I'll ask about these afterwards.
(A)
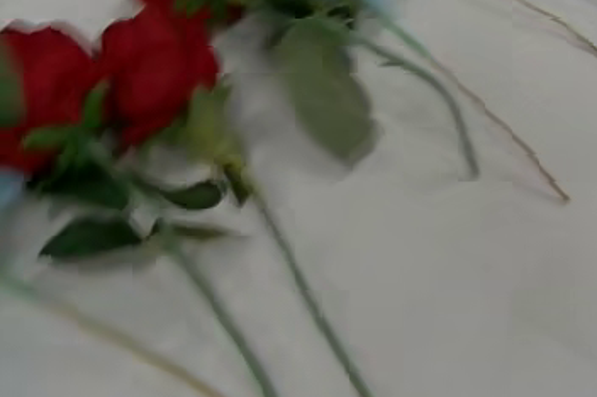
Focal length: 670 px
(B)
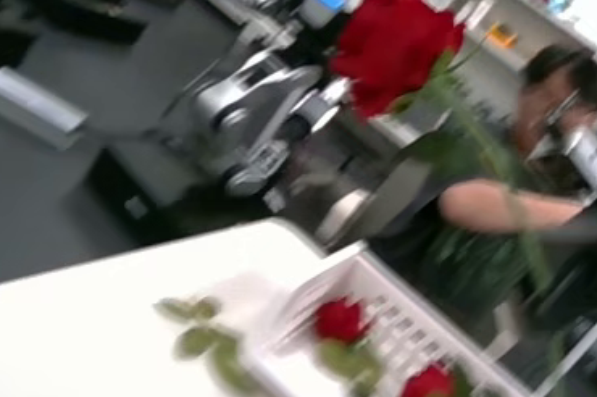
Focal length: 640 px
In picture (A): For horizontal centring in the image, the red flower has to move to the right.
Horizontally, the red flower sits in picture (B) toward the right.
